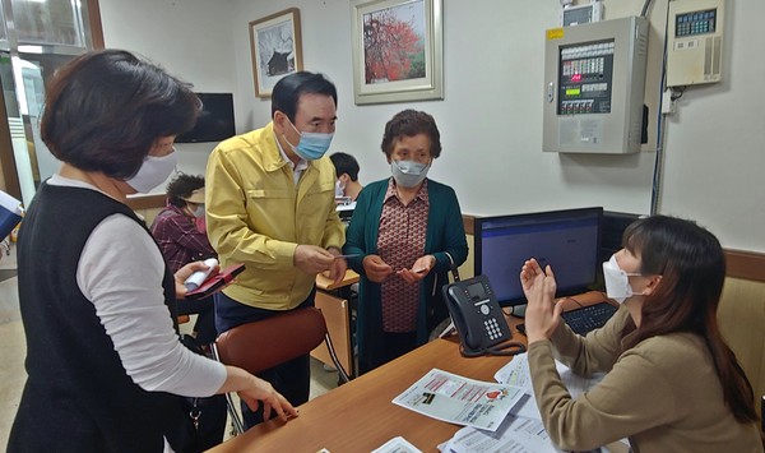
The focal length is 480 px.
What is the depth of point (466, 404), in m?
1.226
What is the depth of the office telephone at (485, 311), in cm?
149.2
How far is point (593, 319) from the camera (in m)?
1.715
